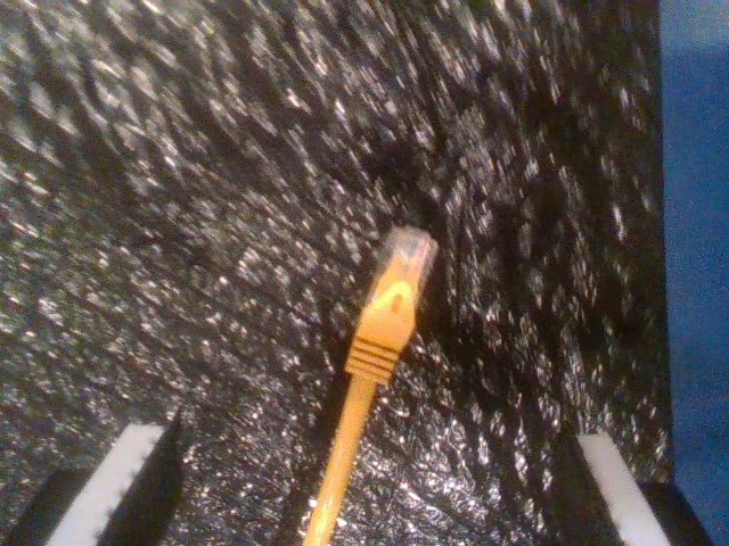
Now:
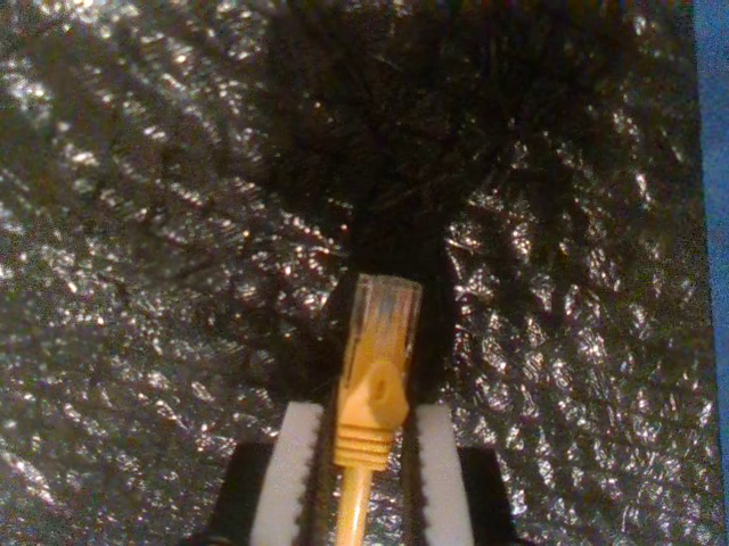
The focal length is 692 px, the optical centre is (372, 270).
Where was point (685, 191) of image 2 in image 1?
[650, 227]
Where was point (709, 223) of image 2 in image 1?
[667, 259]
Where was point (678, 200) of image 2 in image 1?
[644, 233]
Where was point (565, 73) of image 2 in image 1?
[570, 115]
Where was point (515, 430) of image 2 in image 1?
[497, 418]
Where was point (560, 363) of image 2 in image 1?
[542, 359]
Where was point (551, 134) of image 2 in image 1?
[556, 158]
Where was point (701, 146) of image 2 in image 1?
[663, 193]
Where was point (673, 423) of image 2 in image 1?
[631, 445]
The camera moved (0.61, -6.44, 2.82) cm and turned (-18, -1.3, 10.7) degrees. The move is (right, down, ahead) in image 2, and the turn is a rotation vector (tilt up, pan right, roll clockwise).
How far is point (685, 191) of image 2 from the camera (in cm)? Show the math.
In image 1: (650, 227)
Lens distortion: small
Corrected for the turn = (650, 227) rotated by (18, 1.3, -10.7) degrees = (658, -64)
Parallax in y = -64 - 191 = -255 px
Pixels from centre = -64 - 270 = -334 px
Depth = (focal length * move down - pixels from centre * move ahead) / parallax = (692 * (-6.44) - (-334) * 2.82) / (-255) = (-4456.48 - (-941.88)) / (-255) = -3514.6 / (-255) = 13.8 cm
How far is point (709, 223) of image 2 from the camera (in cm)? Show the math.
In image 1: (667, 259)
Lens distortion: small
Corrected for the turn = (667, 259) rotated by (18, 1.3, -10.7) degrees = (678, -30)
Parallax in y = -30 - 223 = -253 px
Pixels from centre = -30 - 270 = -300 px
Depth = (focal length * move down - pixels from centre * move ahead) / parallax = (692 * (-6.44) - (-300) * 2.82) / (-253) = (-4456.48 - (-846)) / (-253) = -3610.48 / (-253) = 14.3 cm
